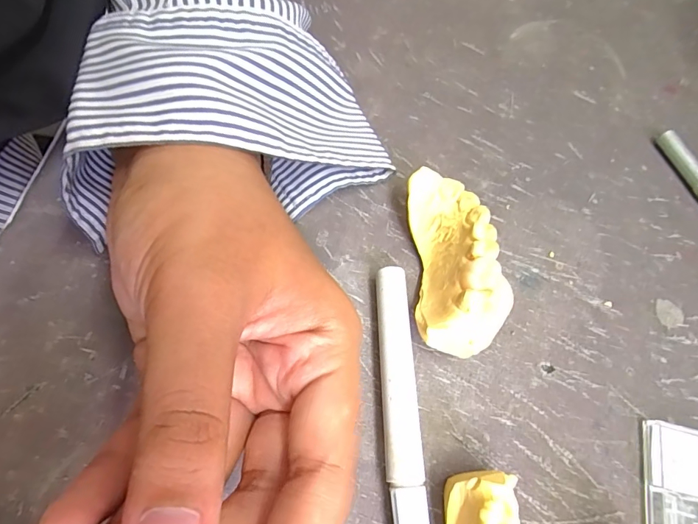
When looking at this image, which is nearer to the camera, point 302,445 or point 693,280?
point 302,445

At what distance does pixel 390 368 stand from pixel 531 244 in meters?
0.08

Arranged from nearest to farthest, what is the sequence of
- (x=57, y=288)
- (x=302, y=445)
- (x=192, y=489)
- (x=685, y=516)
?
(x=192, y=489) < (x=302, y=445) < (x=685, y=516) < (x=57, y=288)

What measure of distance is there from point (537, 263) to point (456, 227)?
4.1cm

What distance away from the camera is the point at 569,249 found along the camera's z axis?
0.564 ft

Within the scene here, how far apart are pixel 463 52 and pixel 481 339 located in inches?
6.38

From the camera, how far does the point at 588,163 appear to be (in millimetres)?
190

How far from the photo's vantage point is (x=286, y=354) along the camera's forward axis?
111 mm

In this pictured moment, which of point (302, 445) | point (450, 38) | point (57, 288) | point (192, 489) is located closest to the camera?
point (192, 489)

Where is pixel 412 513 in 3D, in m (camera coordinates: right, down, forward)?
(0.019, 0.075, 0.124)

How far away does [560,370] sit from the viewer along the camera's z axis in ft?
0.50

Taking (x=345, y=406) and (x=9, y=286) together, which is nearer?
(x=345, y=406)

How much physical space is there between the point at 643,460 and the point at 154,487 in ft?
0.50

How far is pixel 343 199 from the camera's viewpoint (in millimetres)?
182

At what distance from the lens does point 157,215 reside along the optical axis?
10.2 centimetres

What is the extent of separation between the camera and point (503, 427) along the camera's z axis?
143mm

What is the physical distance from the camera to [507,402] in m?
0.15

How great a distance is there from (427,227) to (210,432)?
111 millimetres

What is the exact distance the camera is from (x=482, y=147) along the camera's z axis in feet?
0.64

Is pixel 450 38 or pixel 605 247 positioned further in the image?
pixel 450 38

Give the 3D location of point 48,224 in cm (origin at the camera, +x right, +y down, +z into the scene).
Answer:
(-12.8, -1.6, 17.6)

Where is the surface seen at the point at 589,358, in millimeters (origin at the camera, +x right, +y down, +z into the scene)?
(90, 36, 154)

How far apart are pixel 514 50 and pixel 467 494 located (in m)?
0.21
